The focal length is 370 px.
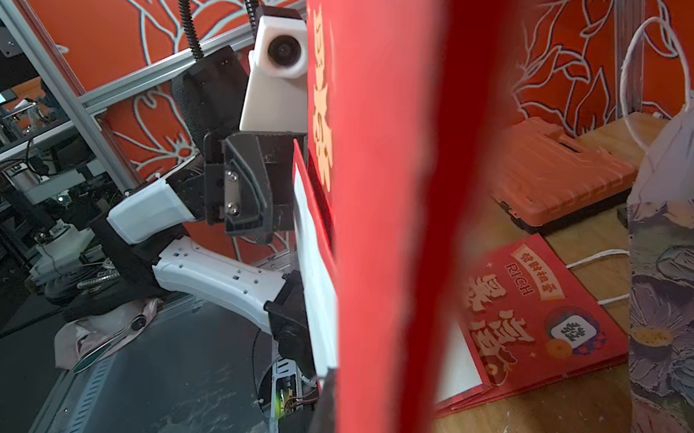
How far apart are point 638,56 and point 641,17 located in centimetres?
7.7

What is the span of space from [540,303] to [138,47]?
0.73m

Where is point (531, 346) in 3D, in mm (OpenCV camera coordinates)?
(231, 149, 483)

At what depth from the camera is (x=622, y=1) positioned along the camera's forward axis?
702 millimetres

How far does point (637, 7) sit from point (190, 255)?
0.92 metres

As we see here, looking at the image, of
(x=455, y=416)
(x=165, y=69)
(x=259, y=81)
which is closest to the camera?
(x=259, y=81)

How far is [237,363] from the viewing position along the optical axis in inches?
25.36

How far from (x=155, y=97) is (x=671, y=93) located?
1.00m

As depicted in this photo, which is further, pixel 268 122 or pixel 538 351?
pixel 538 351

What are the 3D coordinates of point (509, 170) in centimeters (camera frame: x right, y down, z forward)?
(30.6, -8.3, 69.1)

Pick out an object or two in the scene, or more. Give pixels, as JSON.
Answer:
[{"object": "red bag", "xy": [381, 139]}]

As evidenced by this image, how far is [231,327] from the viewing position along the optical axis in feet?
2.35

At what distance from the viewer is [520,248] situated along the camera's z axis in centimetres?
60.5

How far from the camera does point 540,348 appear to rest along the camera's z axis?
475 millimetres

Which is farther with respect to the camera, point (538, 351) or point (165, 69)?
point (165, 69)

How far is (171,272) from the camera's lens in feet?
1.73

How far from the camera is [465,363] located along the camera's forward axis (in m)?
0.48

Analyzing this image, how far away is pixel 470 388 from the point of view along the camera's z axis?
45.9cm
